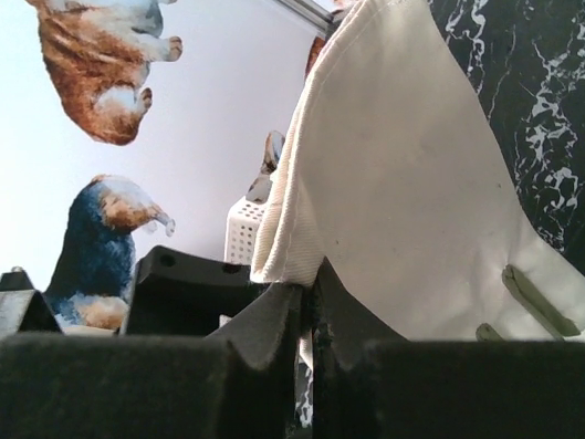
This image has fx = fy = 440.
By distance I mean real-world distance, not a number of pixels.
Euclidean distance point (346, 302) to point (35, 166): 28 inches.
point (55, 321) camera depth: 8 inches.
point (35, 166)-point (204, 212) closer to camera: Point (35, 166).
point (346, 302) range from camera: 4 inches.
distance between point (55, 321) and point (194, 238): 25 inches.
